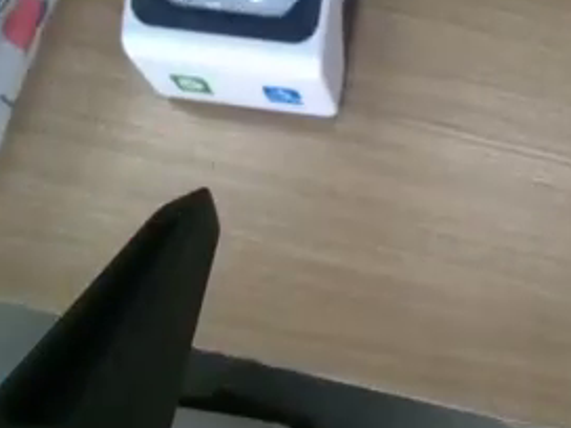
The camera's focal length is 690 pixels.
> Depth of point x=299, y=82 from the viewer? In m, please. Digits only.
0.324
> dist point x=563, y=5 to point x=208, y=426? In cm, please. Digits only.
86.1
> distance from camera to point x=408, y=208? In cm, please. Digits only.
34.5
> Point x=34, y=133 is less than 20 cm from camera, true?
no
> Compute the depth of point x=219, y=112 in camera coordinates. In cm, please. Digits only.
37.7
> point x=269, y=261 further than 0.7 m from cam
no
